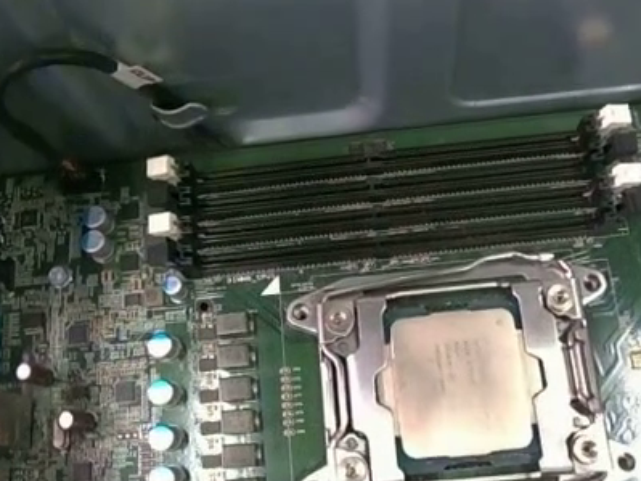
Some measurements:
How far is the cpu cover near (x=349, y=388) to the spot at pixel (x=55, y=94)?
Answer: It's about 124 millimetres.
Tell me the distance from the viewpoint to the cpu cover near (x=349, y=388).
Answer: Looks like 192 millimetres.
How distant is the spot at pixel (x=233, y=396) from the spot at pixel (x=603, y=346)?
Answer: roughly 116 millimetres
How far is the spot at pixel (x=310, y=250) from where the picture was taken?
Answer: 212 millimetres or so.
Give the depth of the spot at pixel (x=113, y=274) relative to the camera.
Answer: It's roughly 219 millimetres from the lens.
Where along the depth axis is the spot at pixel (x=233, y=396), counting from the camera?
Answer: It's roughly 194 millimetres from the lens.
